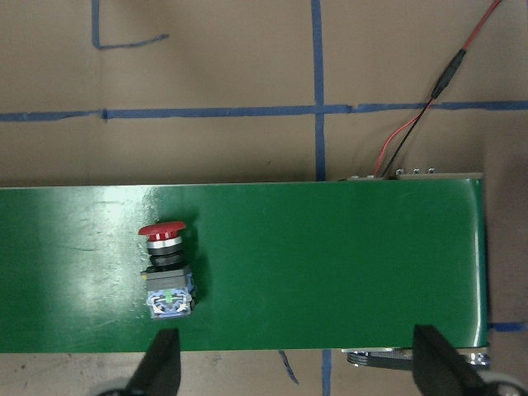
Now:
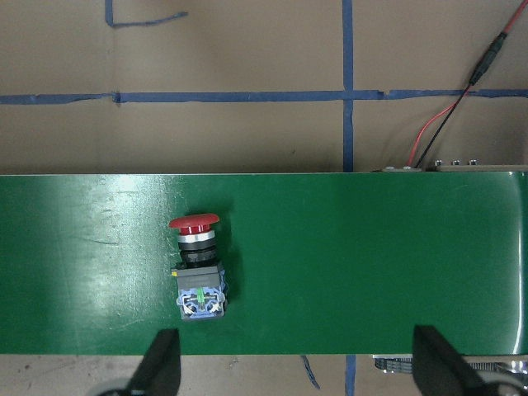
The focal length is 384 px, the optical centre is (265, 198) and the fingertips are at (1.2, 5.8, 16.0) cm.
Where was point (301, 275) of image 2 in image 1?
[265, 277]
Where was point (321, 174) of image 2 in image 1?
[280, 184]
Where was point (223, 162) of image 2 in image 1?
[202, 174]
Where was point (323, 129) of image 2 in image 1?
[297, 142]
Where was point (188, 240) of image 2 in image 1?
[156, 246]
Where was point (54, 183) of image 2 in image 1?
[35, 195]
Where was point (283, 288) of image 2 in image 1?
[248, 288]
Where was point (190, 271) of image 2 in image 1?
[159, 274]
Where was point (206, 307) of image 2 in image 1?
[174, 307]
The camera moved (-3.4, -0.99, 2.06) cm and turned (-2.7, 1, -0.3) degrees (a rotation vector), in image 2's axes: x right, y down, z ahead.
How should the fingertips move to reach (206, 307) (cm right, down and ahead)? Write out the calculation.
Same point in image 1: (174, 307)
Lens distortion: small
Without the rotation = (174, 307) rotated by (2.7, -1, 0.3) degrees = (168, 288)
Shift in x = 168 - 206 = -38 px
Pixels from centre = 168 - 265 = -97 px
Depth = (focal length × move right - pixels from centre × move ahead) / shift = (384 × (-3.4) - (-97) × 2.06) / (-38) = (-1305.6 - (-199.82)) / (-38) = -1105.78 / (-38) = 29.1 cm
Right of the camera = (x - centre x) × depth / focal length = (206 - 265) × 29.1 / 384 = -4.5 cm
Down from the camera = (y - centre y) × depth / focal length = (307 - 198) × 29.1 / 384 = 8.3 cm
From the fingertips = (right, down, depth) - fingertips = (-4.5, 8.3, 29.1) - (1.2, 5.8, 16.0) = (-5.7, 2.5, 13.1) cm
Between the fingers? no
